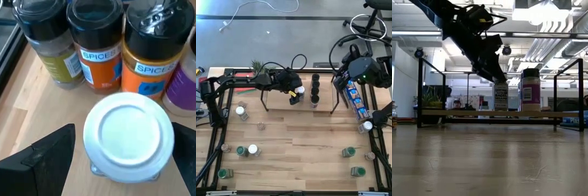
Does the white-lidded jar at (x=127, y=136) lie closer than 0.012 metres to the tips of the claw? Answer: No.
